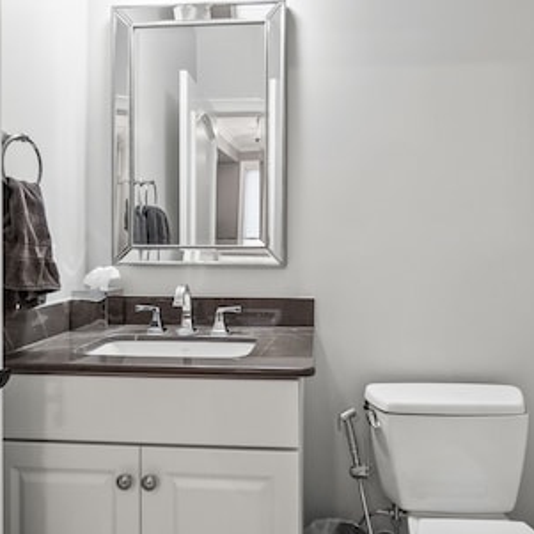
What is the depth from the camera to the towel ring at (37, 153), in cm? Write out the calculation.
Edges: (3, 133), (3, 180)
Physical span across the line of sight ≈ 11.6 cm
Span in the image = 180 − 133 = 47 px
Focal length ≈ 530 px
Depth = focal length × physical span / span in the image = 530 × 11.6 / 47 = 130.8 cm
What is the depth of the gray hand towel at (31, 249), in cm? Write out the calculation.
Edges: (27, 181), (31, 306)
Physical span across the line of sight ≈ 29.2 cm
Span in the image = √((31 − 27)² + (306 − 181)²) = 125 px
Depth = focal length × physical span / span in the image = 530 × 29.2 / 125 = 123.8 cm
